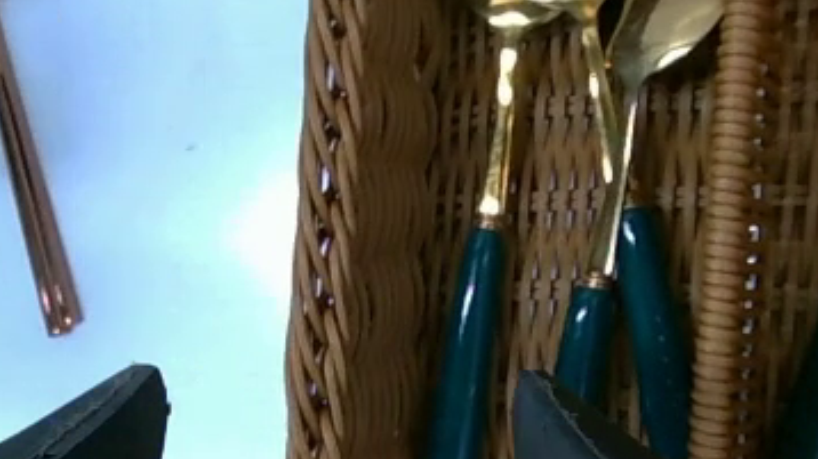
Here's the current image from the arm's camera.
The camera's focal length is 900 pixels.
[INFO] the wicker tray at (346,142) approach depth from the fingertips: 9.0 cm
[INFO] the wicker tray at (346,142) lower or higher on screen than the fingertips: higher
